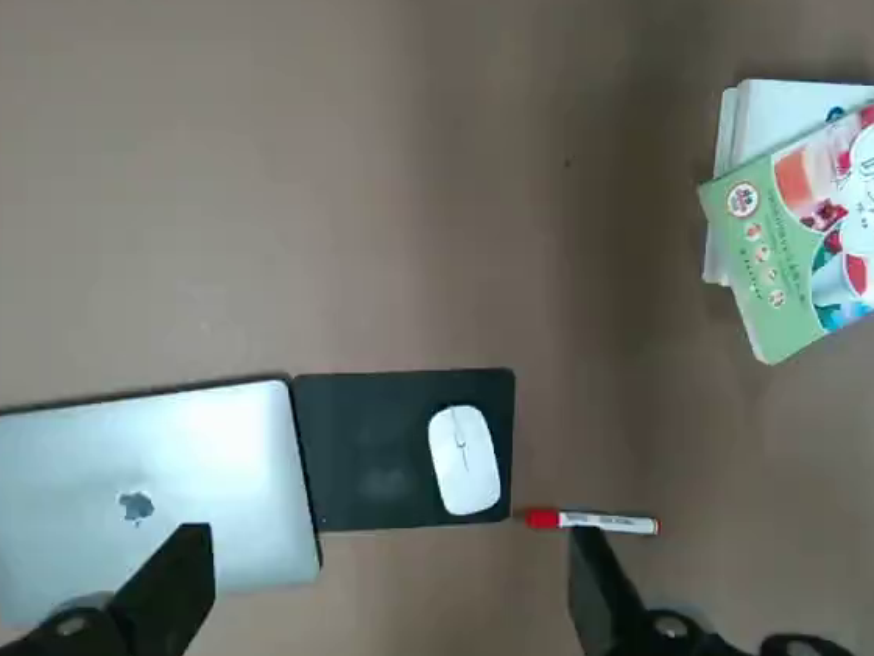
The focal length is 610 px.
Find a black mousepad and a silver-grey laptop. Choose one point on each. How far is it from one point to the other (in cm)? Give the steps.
Black mousepad: at (360, 421), depth ≈ 56.6 cm
Silver-grey laptop: at (70, 493), depth ≈ 54.3 cm
Gap in the image plane ≈ 26.8 cm
Depth gap = 56.6 − 54.3 = 2.3 cm
Straight-line distance = √(gap in the image plane² + depth gap²) = √(26.8² + 2.3²) = 26.9 cm
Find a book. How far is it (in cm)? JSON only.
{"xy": [818, 218], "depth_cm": 52.2}
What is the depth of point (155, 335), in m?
0.528
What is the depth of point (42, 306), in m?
0.511
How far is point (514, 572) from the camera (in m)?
0.628
